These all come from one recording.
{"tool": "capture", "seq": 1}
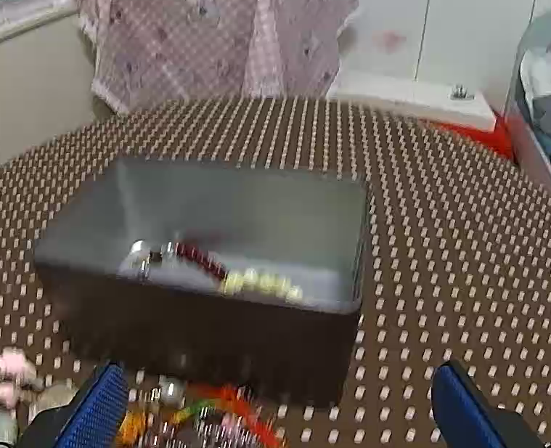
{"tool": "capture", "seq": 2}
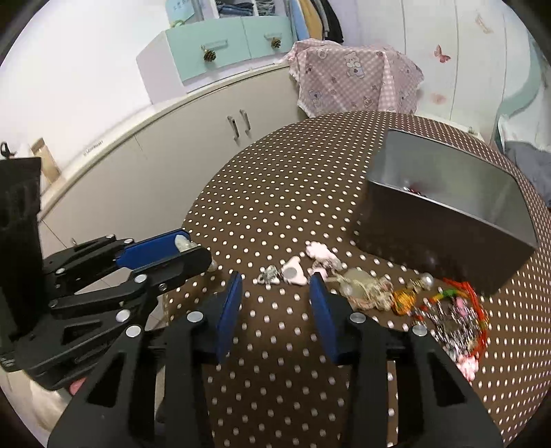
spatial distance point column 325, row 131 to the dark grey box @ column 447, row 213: 26.5 centimetres
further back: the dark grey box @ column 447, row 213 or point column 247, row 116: point column 247, row 116
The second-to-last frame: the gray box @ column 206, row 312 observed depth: 16.7 centimetres
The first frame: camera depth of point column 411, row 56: 155.4 centimetres
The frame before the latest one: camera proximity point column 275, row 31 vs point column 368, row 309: point column 368, row 309
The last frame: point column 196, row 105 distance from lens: 59.0 centimetres
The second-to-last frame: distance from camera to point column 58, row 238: 19.8 centimetres
